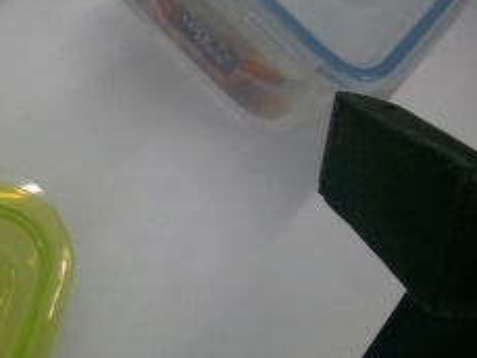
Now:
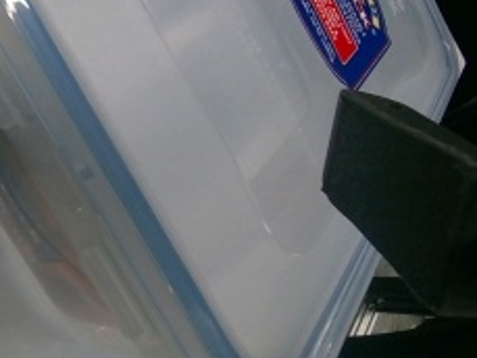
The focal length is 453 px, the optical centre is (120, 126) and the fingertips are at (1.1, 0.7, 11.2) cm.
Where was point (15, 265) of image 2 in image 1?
[213, 94]
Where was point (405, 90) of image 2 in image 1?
out of view
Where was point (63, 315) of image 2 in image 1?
[250, 115]
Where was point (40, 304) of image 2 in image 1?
[235, 115]
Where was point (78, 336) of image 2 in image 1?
[263, 130]
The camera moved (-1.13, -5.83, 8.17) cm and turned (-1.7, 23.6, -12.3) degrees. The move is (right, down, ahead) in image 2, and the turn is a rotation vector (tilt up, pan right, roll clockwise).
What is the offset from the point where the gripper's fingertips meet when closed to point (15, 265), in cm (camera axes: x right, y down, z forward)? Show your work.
Same point in image 1: (213, 94)
Lens distortion: small
Without the rotation = (213, 94) rotated by (1.7, -23.6, 12.3) degrees = (31, 81)
Parallax in y = 81 − 265 = -184 px
Pixels from centre = 81 − 126 = -45 px
Depth = (focal length × move down − pixels from centre × move ahead) / parallax = (453 × (-5.83) − (-45) × 8.17) / (-184) = (-2640.99 − (-367.65)) / (-184) = -2273.34 / (-184) = 12.4 cm
Right of the camera = (x − centre x) × depth / focal length = (15 − 120) × 12.4 / 453 = -2.9 cm
Down from the camera = (y − centre y) × depth / focal length = (265 − 126) × 12.4 / 453 = 3.8 cm
Offset = (right, down, depth) − fingertips = (-2.9, 3.8, 12.4) − (1.1, 0.7, 11.2) = (-4.0, 3.1, 1.2) cm
Is that point where the fingertips would close? no
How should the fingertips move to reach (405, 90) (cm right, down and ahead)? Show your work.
Same point in image 1: out of view, so can't triangulate
Depth by eye ≈ 14.3 cm
Right of the camera = (x − centre x) × depth / focal length = (405 − 120) × 14.3 / 453 = 9.0 cm
Down from the camera = (y − centre y) × depth / focal length = (90 − 126) × 14.3 / 453 = -1.1 cm
Offset = (right, down, depth) − fingertips = (9.0, -1.1, 14.3) − (1.1, 0.7, 11.2) = (7.9, -1.8, 3.1) cm
Is that point where the fingertips would close? no
